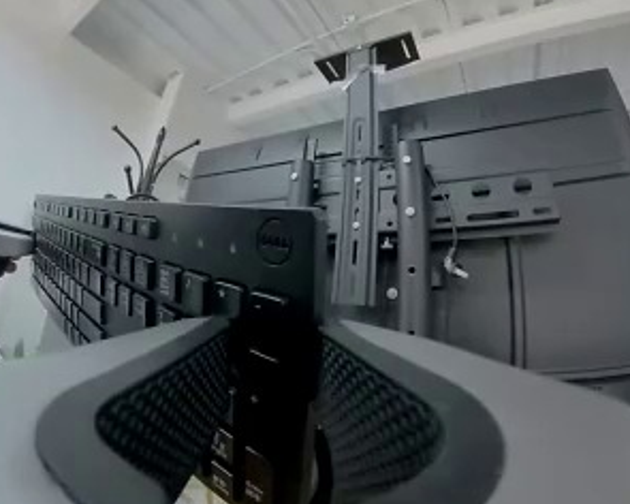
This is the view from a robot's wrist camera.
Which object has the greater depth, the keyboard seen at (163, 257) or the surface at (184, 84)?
The surface at (184, 84).
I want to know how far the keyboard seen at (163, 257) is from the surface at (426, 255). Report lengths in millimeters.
418 millimeters.
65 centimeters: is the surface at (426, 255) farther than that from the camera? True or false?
False.
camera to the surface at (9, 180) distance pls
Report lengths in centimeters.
131.5 centimeters.
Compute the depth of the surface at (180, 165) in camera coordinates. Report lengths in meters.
2.206 meters.
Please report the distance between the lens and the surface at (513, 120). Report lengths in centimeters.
56.1 centimeters.
